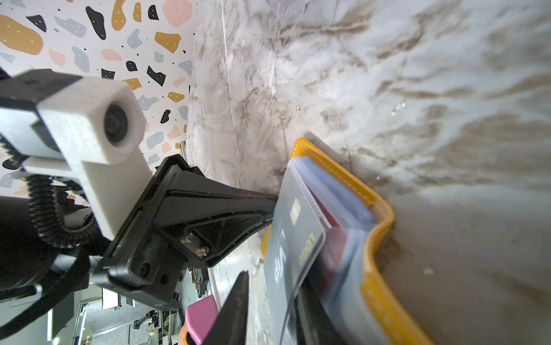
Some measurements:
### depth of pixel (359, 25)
0.092 m

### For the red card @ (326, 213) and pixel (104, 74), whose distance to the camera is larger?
pixel (104, 74)

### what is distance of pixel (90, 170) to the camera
0.094 m

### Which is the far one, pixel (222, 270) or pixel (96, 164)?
pixel (222, 270)

